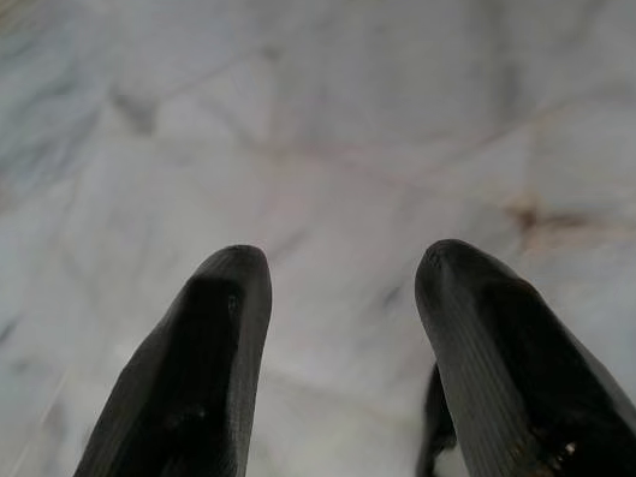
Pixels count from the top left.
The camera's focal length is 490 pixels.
From where the picture was taken, the surface at (308, 454) is about 68 centimetres away.
The distance from the surface at (13, 276) to the surface at (250, 64) is 55 centimetres.
From the viewpoint of this photo, the surface at (131, 90) is 86 centimetres away.
The distance from the camera to the surface at (250, 64) is 84 centimetres.
The photo places the surface at (13, 276) at a depth of 84 centimetres.
The Euclidean distance from the surface at (21, 353) to the surface at (64, 206) measures 26 centimetres.
